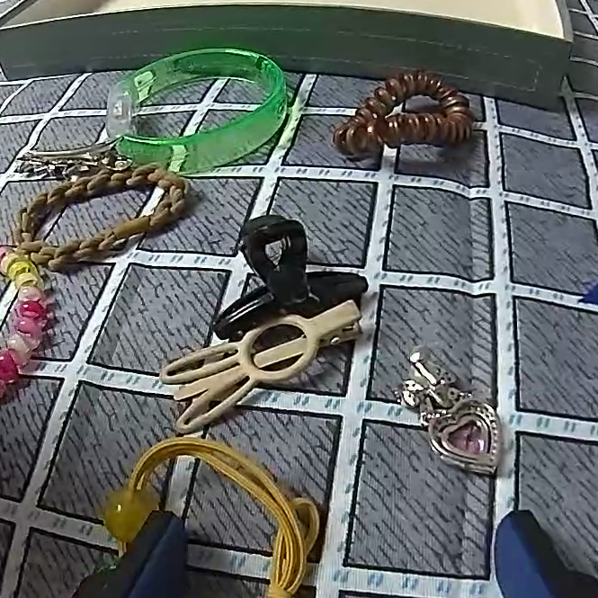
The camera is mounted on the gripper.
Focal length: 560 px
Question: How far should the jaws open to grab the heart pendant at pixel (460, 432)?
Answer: Probably around 1.8 centimetres.

